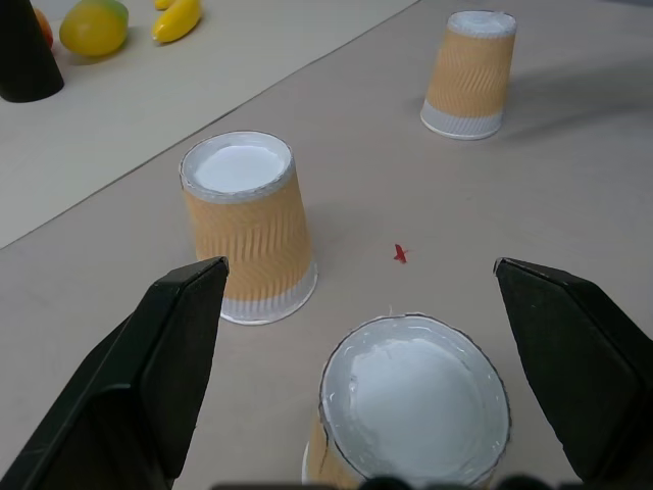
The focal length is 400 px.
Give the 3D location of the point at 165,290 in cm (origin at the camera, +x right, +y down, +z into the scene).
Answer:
(-3.0, 0.8, 7.4)

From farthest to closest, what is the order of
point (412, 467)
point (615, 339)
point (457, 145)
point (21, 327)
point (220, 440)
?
point (457, 145)
point (21, 327)
point (220, 440)
point (412, 467)
point (615, 339)

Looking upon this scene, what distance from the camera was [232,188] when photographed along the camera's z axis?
0.183 m

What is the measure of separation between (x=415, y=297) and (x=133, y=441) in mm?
189

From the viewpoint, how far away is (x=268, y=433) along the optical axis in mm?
182

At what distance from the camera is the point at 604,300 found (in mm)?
73

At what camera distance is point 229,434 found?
0.182 meters

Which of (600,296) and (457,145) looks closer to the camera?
(600,296)

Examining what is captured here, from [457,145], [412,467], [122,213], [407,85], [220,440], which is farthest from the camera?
[407,85]

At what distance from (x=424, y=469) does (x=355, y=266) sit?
0.507 ft

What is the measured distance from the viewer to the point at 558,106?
14.97 inches

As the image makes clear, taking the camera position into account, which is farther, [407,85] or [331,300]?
[407,85]

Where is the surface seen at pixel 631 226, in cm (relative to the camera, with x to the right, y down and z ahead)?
(20.7, -1.5, 27.0)

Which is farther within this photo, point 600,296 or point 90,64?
point 90,64

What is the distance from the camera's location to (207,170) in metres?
0.193

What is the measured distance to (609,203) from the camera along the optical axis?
28.6cm

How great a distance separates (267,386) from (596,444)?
0.154 metres

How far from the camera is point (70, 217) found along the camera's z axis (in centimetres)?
28.9

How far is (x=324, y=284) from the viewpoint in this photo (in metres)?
0.241

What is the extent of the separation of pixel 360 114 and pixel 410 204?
0.131 meters

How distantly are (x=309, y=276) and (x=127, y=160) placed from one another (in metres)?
0.206

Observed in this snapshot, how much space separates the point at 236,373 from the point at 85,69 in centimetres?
43.9

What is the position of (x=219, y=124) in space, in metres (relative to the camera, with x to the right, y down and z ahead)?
(-0.098, -0.114, 0.370)
